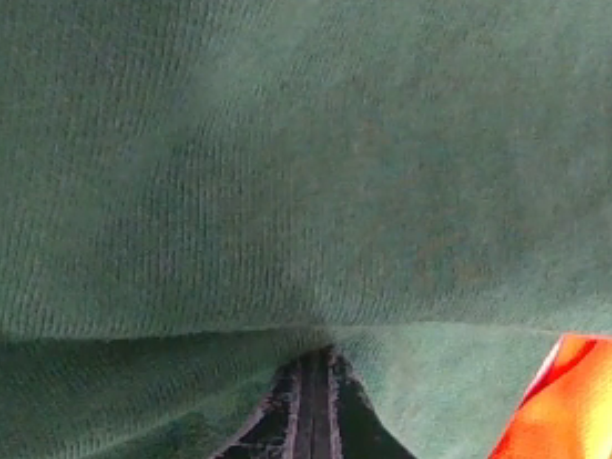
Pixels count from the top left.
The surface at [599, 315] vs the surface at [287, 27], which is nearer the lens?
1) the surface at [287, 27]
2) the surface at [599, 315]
1
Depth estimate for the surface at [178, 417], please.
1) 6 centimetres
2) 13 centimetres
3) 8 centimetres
2
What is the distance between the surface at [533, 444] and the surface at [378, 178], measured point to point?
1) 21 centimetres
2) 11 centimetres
2
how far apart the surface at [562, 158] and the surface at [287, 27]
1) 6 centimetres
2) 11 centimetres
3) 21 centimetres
1
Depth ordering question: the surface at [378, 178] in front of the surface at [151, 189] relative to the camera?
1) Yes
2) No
2
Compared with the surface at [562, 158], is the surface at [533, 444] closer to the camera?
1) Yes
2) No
2
